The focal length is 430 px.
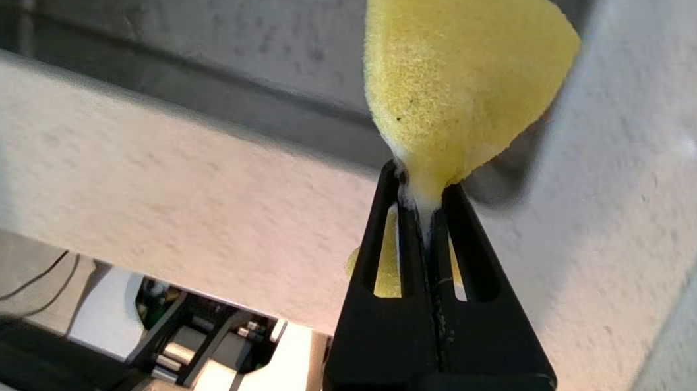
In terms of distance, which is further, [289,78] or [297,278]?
[289,78]

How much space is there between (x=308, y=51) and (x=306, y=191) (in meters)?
0.228

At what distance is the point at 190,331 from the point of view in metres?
0.966

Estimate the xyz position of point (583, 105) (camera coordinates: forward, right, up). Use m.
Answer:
(0.229, 0.134, 0.051)

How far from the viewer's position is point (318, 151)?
251 mm

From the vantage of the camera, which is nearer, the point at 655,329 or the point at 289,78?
the point at 655,329

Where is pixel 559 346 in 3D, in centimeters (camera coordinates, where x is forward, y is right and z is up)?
(25.3, 13.1, -9.4)

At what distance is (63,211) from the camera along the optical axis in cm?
26.6

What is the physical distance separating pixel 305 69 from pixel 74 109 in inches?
8.98

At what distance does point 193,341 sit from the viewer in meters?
0.953

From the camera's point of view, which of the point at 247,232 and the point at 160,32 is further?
the point at 160,32

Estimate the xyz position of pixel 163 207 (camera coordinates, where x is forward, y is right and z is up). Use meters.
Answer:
(0.261, -0.110, -0.007)

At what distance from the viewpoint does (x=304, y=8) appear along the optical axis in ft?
1.391

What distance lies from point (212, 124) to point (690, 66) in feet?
0.898

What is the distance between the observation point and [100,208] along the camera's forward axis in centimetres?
26.4

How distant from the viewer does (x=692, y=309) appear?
228 millimetres

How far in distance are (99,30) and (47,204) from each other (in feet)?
0.873

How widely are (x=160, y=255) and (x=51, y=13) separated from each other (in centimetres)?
35.0

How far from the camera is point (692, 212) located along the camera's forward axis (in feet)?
0.752

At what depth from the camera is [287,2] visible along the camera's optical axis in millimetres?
425

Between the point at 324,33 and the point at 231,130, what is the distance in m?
0.220
